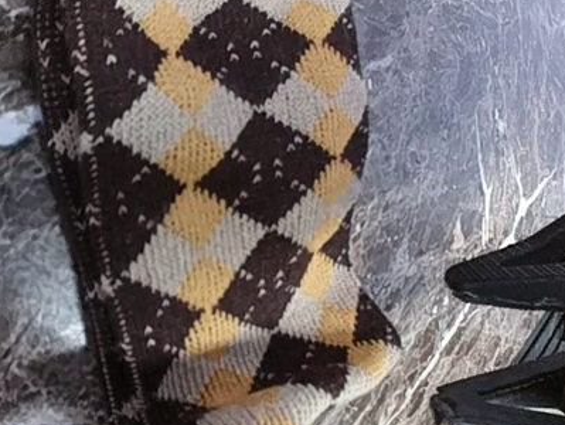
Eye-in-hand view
Check which of the point at (210, 44) and the point at (499, 125) is farther from the camera.
=> the point at (499, 125)
From where this photo was taken, how far away is the point at (484, 184) (centimetres)?
=> 23.9 centimetres
Tell me how far into the scene the point at (257, 187) sits, measured from the camera. I need it in centimetres.
=> 11.7 centimetres
Does the point at (149, 201) appear deeper in the image than the point at (434, 327)? (yes/no)
=> no
What distance separates the point at (309, 64) from the point at (149, 201) (centimetres)?
=> 6.1 centimetres
Is the camera more than 30 centimetres away from the point at (309, 64)? (yes/no)
=> no
How far is the point at (499, 125) from the point at (484, 184) (centimetres)?
=> 3.9 centimetres
